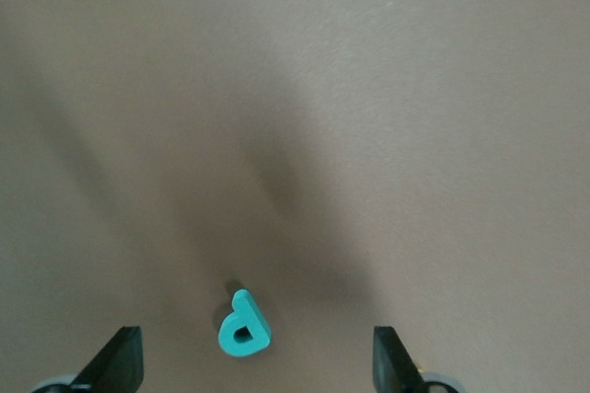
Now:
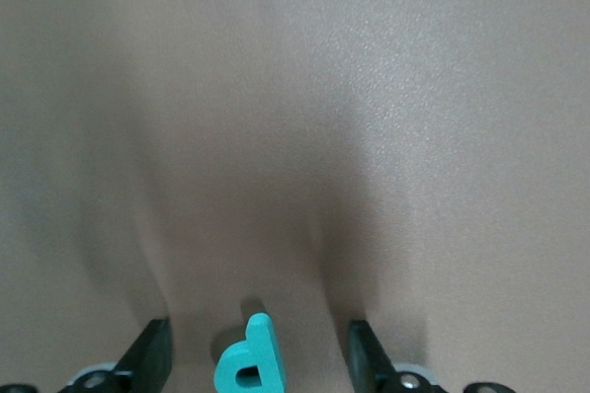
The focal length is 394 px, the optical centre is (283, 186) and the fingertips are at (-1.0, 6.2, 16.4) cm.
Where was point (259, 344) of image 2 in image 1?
[245, 311]
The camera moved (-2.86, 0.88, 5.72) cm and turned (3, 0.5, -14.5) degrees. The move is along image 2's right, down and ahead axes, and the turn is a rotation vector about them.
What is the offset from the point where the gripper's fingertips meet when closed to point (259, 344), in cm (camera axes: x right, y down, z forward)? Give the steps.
Match in image 1: (245, 311)
Lens distortion: small
With the camera's turn undone = (245, 311) rotated by (-3, -0.5, 14.5) degrees = (208, 320)
Disparity in x = 208 − 259 = -51 px
Pixels from centre = 208 − 283 = -75 px
Depth = (focal length × move right − pixels from centre × move ahead) / disparity = (394 × (-2.86) − (-75) × 5.72) / (-51) = (-1126.84 − (-429)) / (-51) = -697.84 / (-51) = 13.7 cm
Right of the camera = (x − centre x) × depth / focal length = (259 − 283) × 13.7 / 394 = -0.8 cm
Down from the camera = (y − centre y) × depth / focal length = (344 − 186) × 13.7 / 394 = 5.5 cm
From the fingertips = (right, down, depth) − fingertips = (-0.8, 5.5, 13.7) − (-1.0, 6.2, 16.4) = (0.2, -0.7, -2.7) cm
Would closing now pinch that exact spot? maybe
